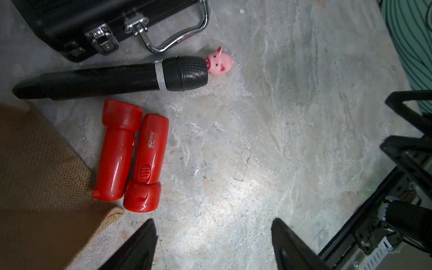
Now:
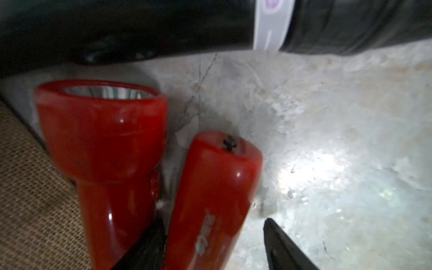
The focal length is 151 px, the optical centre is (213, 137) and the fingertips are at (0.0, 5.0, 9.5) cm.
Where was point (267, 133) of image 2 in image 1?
[172, 118]
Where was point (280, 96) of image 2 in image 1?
[174, 104]
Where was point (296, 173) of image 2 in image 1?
[185, 131]
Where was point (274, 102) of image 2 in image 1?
[172, 107]
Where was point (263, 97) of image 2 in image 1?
[169, 105]
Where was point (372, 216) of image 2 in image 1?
[215, 144]
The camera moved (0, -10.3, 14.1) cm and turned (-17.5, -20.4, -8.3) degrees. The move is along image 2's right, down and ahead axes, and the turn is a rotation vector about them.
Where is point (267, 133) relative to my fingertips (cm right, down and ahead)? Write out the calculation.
Match in image 1: (172, 118)
Lens distortion: small
With the camera's turn undone = (172, 118) rotated by (17.5, 20.4, 8.3) degrees = (233, 66)
Parallax in y = 66 - 133 = -67 px
Pixels from centre = 66 - 137 = -71 px
Depth = (focal length × move down - pixels from centre × move ahead) / parallax = (151 × (-10.3) - (-71) × 14.1) / (-67) = (-1555.3 - (-1001.1)) / (-67) = -554.2 / (-67) = 8.3 cm
Right of the camera = (x - centre x) × depth / focal length = (267 - 213) × 8.3 / 151 = 3.0 cm
Down from the camera = (y - centre y) × depth / focal length = (133 - 137) × 8.3 / 151 = -0.2 cm
From the fingertips = (right, down, depth) - fingertips = (3.0, -0.2, 8.3) - (0.0, 5.0, 9.5) = (3.0, -5.2, -1.2) cm
Is that point where the fingertips would close? no
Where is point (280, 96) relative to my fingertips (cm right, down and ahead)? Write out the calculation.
Match in image 1: (174, 104)
Lens distortion: small, but non-square pixels can throw off triangulation
Estimated depth ≈ 7.9 cm
Right of the camera = (x - centre x) × depth / focal length = (280 - 213) × 7.9 / 151 = 3.5 cm
Down from the camera = (y - centre y) × depth / focal length = (96 - 137) × 7.9 / 151 = -2.1 cm
From the fingertips = (right, down, depth) - fingertips = (3.5, -2.1, 7.9) - (0.0, 5.0, 9.5) = (3.5, -7.1, -1.6) cm
Is that point where the fingertips would close? no
